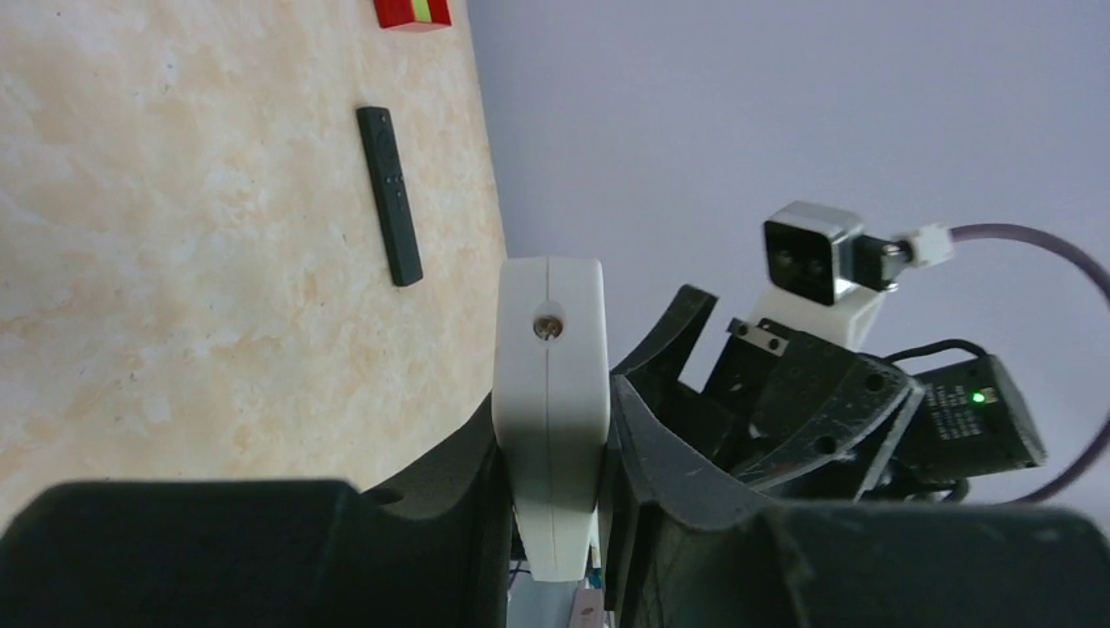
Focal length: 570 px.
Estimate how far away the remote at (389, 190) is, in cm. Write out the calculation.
True size: about 15.0 cm
Edge pixels: (371, 106), (409, 284)
Size in the image = sqrt((409 - 371)^2 + (284 - 106)^2) = 182 px
Distance = focal length * true size / size in the image = 570 * 15.0 / 182 = 47.0 cm
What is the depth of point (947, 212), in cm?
72.4
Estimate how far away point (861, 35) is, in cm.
69.2
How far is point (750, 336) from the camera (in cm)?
29.0
